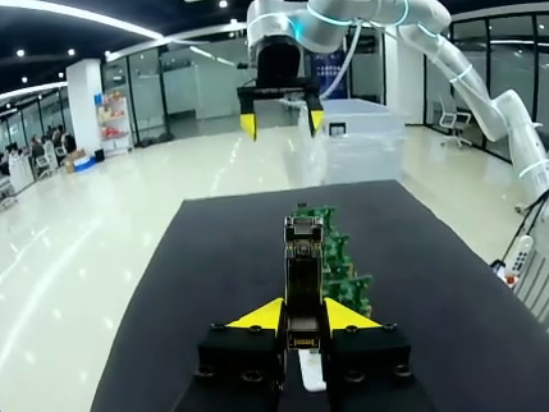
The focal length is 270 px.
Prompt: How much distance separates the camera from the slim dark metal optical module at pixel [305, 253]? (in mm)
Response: 118 millimetres

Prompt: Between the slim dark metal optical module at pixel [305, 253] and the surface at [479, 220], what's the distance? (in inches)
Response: 97.5 inches

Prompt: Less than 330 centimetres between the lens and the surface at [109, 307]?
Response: Yes

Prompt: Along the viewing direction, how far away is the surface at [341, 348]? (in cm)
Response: 7.4 centimetres

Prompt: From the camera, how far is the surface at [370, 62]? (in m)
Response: 4.918 metres

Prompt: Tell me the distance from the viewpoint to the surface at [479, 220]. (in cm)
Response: 185.7 centimetres

